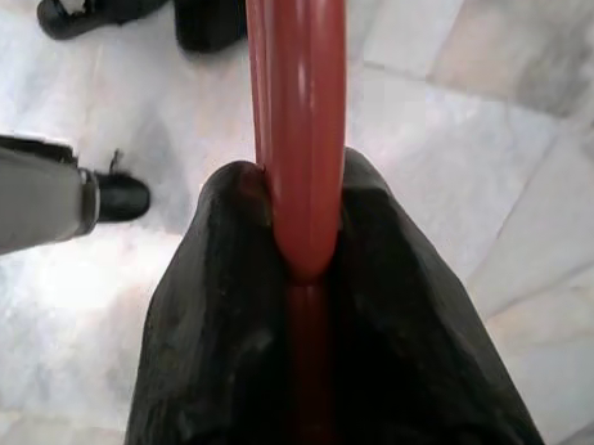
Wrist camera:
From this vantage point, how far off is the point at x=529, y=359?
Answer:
89.0 cm
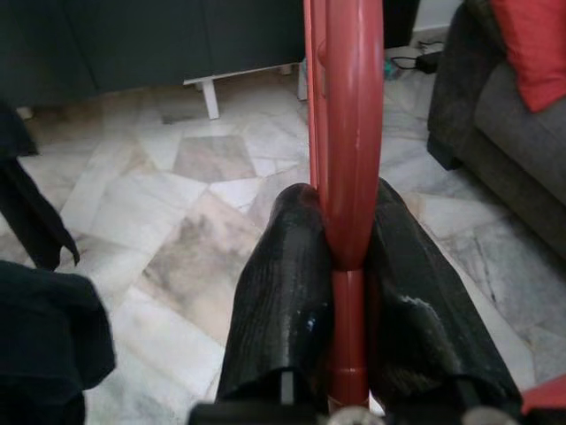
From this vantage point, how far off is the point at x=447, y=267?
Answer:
6.2 cm
